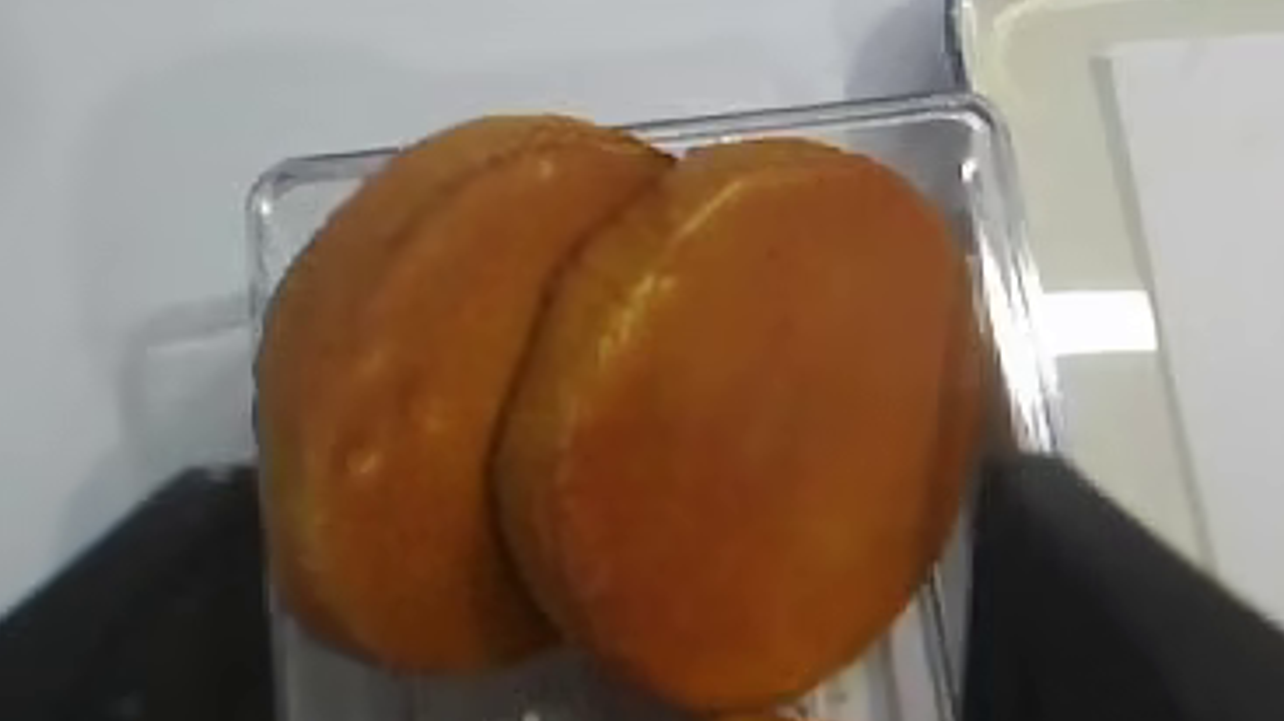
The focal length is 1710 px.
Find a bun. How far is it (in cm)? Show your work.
Position in the image: (397, 334)
Edge pixels: (366, 657), (496, 120)
Apparent span = sqrt((496 - 366)^2 + (657 - 120)^2) = 553 px
Real span ≈ 8.6 cm
Distance from the camera = focal length * real span / apparent span = 1710 * 8.6 / 553 = 26.6 cm
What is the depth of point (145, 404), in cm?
33.6
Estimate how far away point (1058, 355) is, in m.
0.336
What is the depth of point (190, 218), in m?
0.347
